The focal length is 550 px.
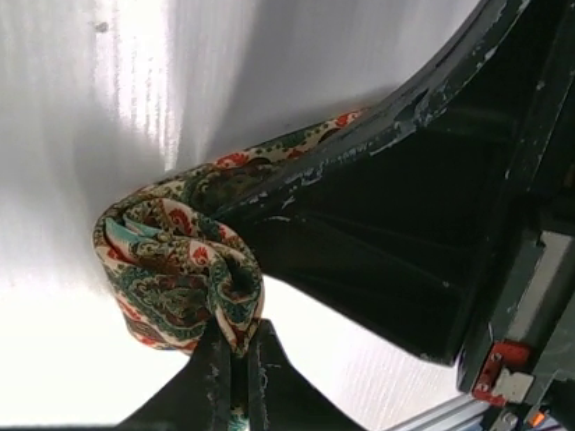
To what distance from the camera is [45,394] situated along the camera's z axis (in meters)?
0.184

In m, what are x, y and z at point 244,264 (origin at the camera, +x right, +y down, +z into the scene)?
(-0.011, 0.012, 0.135)

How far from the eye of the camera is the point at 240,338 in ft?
0.406

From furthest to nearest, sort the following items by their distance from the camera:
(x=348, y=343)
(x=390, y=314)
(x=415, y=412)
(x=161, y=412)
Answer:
1. (x=415, y=412)
2. (x=348, y=343)
3. (x=390, y=314)
4. (x=161, y=412)

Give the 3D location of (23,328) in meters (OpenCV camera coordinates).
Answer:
(-0.084, 0.035, 0.165)

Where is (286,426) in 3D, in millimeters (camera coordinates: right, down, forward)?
(0, 30, 76)

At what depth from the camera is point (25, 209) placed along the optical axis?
0.145m

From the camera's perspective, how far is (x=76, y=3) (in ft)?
0.418

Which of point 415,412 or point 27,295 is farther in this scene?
point 415,412

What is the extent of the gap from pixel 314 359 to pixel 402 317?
0.141 meters

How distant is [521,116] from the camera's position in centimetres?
11.0

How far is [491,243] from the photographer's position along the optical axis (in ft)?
0.402

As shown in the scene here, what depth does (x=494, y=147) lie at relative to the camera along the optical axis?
4.64 inches

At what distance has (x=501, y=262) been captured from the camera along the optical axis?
0.121 m

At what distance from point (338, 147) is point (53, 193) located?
0.255 feet

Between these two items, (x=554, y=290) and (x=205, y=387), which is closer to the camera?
(x=205, y=387)

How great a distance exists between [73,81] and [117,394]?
0.126 meters

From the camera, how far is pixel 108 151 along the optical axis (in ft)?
0.495

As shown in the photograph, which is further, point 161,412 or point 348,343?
point 348,343

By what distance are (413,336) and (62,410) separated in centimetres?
13.5

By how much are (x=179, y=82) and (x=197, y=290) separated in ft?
0.188

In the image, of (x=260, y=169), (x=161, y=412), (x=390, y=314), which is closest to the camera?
(x=161, y=412)
